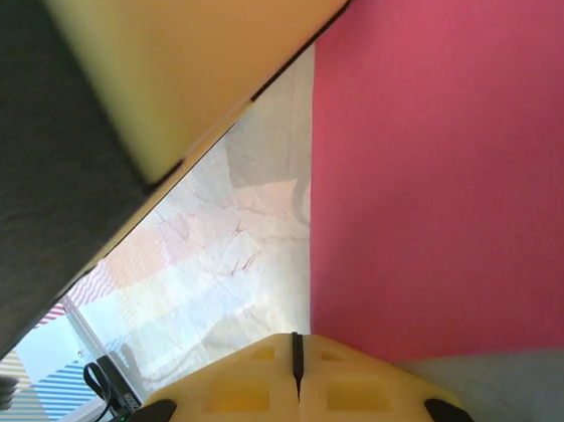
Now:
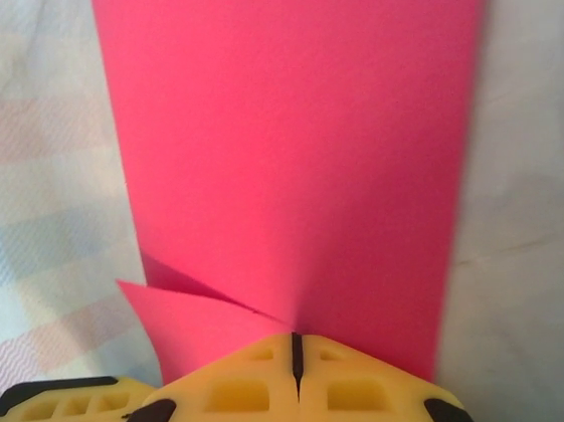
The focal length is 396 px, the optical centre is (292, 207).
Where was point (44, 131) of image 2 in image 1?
out of view
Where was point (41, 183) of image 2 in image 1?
out of view
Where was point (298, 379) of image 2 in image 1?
on the gripper
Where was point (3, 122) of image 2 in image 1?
out of view
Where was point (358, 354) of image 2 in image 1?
on the gripper
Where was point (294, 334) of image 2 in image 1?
on the gripper
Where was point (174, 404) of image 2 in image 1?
on the gripper
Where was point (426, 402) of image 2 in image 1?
on the gripper
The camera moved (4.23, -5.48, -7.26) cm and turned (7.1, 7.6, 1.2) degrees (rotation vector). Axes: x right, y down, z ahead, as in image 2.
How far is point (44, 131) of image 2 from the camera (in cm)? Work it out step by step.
Same point in image 1: out of view, so can't triangulate
Depth by eye ~ 16.2 cm
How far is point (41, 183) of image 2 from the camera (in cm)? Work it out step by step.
Same point in image 1: out of view, so can't triangulate
Depth by eye ~ 18.2 cm
